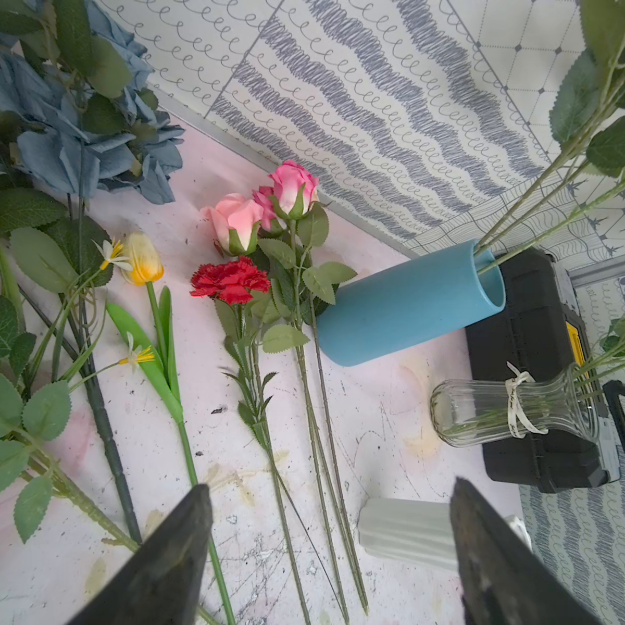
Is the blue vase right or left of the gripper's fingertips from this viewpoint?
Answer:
Right
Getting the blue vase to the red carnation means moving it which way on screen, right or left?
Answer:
Left
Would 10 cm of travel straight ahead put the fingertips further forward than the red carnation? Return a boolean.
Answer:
False
